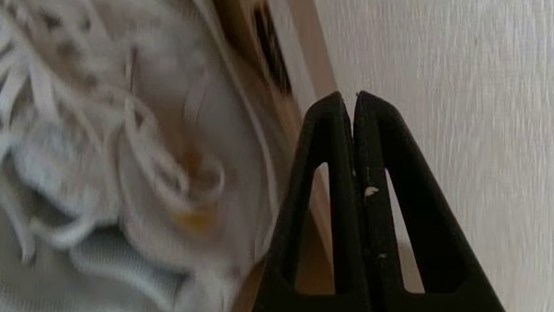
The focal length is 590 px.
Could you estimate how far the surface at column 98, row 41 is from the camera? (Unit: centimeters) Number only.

22.0

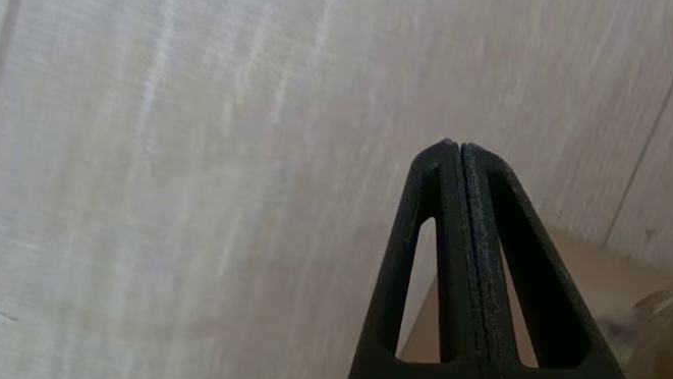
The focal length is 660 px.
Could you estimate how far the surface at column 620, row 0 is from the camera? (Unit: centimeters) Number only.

23.8

